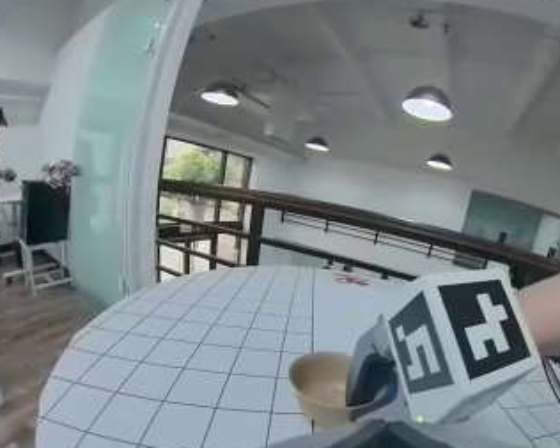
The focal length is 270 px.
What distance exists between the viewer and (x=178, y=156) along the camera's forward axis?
19.109 feet

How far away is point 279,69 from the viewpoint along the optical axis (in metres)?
5.053

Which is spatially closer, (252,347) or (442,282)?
(442,282)

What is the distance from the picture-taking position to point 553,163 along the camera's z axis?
4.091 meters

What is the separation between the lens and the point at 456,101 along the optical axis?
4422 millimetres

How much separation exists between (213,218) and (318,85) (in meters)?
3.775

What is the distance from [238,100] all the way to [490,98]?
14.263 ft

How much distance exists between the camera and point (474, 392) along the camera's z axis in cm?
8.2

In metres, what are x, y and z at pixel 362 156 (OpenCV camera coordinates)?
(1.952, -1.748, 6.588)

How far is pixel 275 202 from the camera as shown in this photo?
1.385 m

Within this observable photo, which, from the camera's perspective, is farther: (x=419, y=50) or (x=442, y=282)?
(x=419, y=50)

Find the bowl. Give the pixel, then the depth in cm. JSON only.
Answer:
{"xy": [321, 376], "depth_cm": 31.1}

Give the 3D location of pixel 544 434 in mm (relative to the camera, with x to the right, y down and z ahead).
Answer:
(355, 292, 167)

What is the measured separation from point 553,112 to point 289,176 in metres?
6.378

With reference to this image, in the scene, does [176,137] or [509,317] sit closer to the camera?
[509,317]

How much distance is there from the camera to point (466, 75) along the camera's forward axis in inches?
141.23

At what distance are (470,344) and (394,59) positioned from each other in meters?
4.986

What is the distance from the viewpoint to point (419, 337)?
0.120 meters
